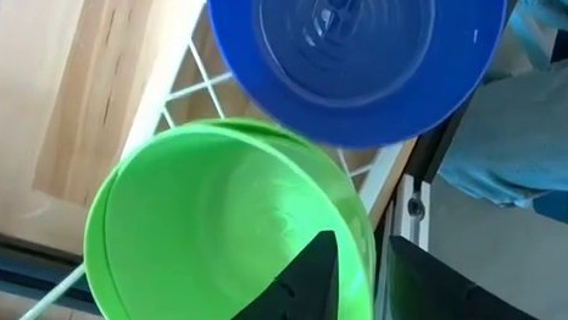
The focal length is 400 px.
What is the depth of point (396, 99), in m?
0.195
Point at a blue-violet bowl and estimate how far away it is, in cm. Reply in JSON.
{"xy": [352, 38], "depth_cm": 19.7}
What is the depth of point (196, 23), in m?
0.187
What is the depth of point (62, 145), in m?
0.205
